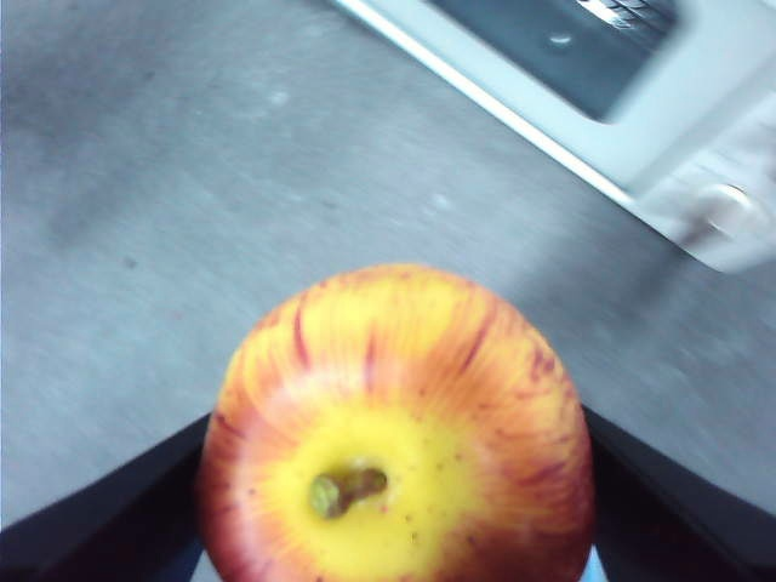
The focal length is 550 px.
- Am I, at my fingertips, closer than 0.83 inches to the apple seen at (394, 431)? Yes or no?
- no
